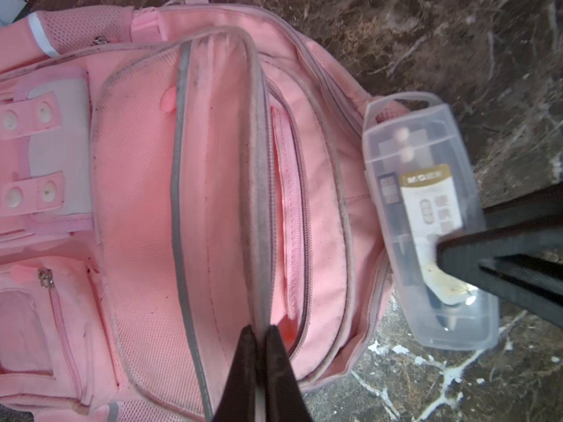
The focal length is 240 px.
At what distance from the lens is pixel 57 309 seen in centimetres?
17.3

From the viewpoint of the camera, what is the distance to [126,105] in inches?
6.49

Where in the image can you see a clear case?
(422,204)

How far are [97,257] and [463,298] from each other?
24.3cm

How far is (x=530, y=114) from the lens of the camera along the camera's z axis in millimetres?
239

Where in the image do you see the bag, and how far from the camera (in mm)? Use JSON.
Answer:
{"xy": [133, 190], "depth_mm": 165}

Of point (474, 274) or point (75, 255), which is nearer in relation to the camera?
point (474, 274)

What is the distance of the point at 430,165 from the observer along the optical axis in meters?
0.128

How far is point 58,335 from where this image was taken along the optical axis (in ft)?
0.575

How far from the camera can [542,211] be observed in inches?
5.00

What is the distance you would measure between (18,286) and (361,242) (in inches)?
10.79

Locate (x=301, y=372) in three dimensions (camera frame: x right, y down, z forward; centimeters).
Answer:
(1.3, 11.0, 17.8)

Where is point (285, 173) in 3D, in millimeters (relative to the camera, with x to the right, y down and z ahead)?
(2, -24, 161)

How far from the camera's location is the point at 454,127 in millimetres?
127

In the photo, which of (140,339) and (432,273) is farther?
(140,339)

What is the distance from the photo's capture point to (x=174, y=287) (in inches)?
6.20

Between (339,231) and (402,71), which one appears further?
(402,71)

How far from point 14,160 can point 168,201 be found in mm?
140

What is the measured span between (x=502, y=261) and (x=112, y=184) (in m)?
0.245
